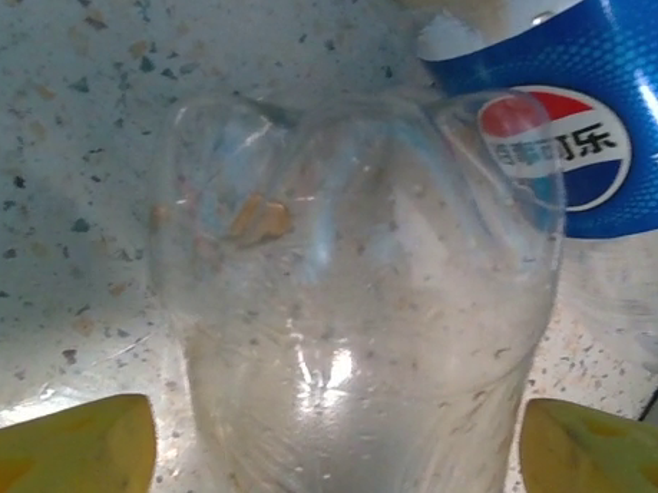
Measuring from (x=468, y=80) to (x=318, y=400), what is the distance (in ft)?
0.19

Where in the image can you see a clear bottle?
(357, 338)

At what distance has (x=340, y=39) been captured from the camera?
11.2 centimetres

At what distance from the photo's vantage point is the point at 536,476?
8.7 centimetres

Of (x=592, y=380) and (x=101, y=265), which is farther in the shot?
(x=592, y=380)

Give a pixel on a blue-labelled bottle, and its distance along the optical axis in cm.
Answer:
(644,95), 8.2 cm

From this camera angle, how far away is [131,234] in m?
0.11

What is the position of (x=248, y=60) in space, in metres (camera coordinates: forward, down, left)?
(0.106, -0.036, 0.016)

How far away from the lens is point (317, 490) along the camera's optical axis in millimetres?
84

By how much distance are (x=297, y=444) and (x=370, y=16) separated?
0.08m

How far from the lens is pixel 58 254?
0.336ft

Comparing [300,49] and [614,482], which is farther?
[300,49]

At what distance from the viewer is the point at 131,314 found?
0.11 metres

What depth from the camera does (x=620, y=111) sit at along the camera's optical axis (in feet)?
0.28

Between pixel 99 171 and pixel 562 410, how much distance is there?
0.09m

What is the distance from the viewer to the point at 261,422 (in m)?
0.08

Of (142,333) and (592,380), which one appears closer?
(142,333)

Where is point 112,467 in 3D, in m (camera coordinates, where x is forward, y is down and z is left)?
(0.079, 0.031, 0.030)

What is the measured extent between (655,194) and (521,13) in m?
0.04
